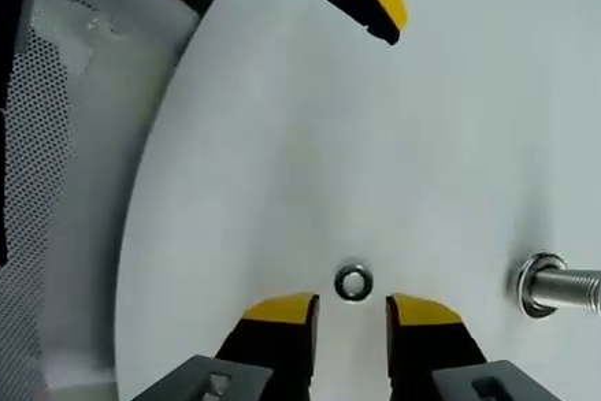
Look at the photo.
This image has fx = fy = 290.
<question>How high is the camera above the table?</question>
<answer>14.7 centimeters</answer>
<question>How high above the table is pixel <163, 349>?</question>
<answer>0.0 centimeters</answer>
